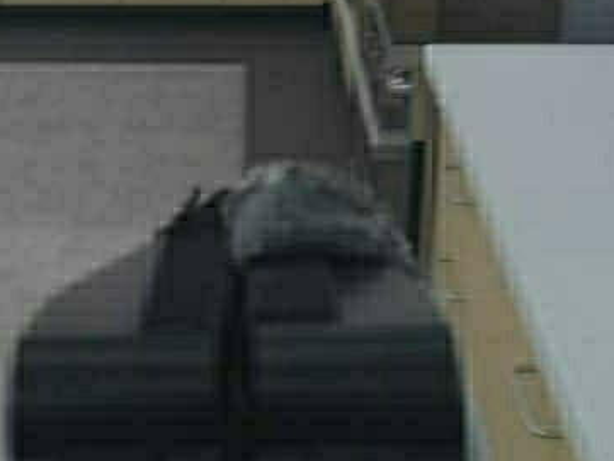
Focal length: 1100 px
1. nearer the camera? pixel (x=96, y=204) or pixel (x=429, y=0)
pixel (x=429, y=0)
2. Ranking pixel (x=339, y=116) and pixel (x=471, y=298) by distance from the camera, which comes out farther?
pixel (x=339, y=116)
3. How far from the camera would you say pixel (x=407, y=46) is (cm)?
156 cm
